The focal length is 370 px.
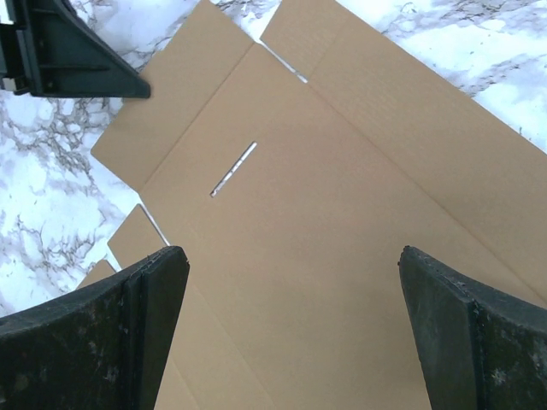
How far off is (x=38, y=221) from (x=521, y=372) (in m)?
0.494

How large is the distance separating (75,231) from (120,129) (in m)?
0.120

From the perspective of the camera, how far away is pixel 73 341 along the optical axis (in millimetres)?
81

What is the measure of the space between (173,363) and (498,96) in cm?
31.5

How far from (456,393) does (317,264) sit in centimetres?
17.3

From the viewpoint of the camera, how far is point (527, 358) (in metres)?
0.059

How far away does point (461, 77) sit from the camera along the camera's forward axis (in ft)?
0.746

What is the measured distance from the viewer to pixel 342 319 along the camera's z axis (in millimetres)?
248

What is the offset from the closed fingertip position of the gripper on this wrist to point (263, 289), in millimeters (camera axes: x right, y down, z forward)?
(-15, 44, 133)

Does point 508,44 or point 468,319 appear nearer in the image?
point 468,319

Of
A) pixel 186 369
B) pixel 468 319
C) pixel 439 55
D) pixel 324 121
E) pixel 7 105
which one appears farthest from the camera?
pixel 7 105

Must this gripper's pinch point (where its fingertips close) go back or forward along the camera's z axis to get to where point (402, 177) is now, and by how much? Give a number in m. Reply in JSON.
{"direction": "forward", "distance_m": 0.089}

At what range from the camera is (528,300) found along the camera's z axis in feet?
0.637

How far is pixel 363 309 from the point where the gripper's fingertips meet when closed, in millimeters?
117

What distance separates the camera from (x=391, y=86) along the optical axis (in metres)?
0.250

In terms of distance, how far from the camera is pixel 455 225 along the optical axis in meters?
0.218

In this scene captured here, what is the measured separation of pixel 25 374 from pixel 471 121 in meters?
0.241

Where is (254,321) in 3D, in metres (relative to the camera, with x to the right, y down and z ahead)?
(-0.014, 0.088, 0.282)

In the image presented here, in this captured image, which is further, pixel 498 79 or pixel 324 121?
pixel 324 121

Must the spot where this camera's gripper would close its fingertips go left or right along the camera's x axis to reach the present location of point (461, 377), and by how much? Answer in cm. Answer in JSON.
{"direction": "right", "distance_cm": 3.8}

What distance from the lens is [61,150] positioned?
438mm

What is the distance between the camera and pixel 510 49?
0.215m

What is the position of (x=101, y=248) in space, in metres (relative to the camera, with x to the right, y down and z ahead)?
(-0.170, 0.044, 0.382)

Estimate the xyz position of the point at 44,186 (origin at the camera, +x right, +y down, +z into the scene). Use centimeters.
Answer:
(-26.1, -2.1, 44.6)

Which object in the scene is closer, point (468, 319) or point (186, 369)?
point (468, 319)

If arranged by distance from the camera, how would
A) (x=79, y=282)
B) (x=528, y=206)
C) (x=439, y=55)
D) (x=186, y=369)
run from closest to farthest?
(x=528, y=206) < (x=439, y=55) < (x=186, y=369) < (x=79, y=282)

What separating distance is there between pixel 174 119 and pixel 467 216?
26.3cm
